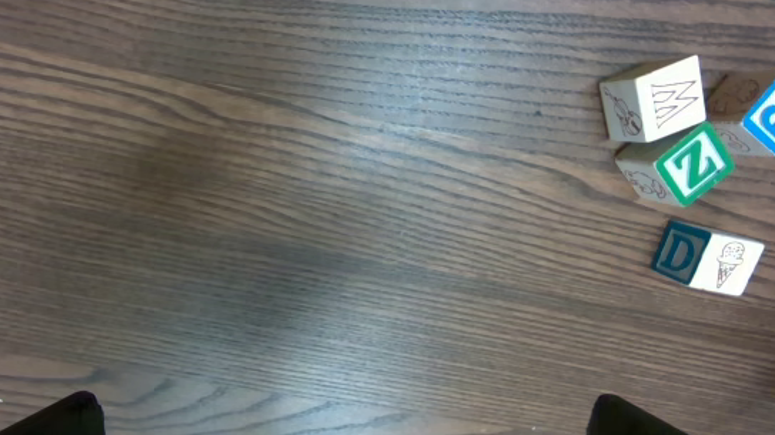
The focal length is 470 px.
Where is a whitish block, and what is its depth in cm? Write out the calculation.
Pixel: (652, 96)
Edge pixels: (647, 65), (660, 138)
Size in the image = sqrt((660 - 647)^2 + (138 - 65)^2) = 74 px
Physical size ≈ 3.4 cm
Distance = focal length * physical size / size in the image = 470 * 3.4 / 74 = 21.6 cm
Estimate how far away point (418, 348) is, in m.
0.270
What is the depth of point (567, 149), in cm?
24.1
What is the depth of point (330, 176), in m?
0.238
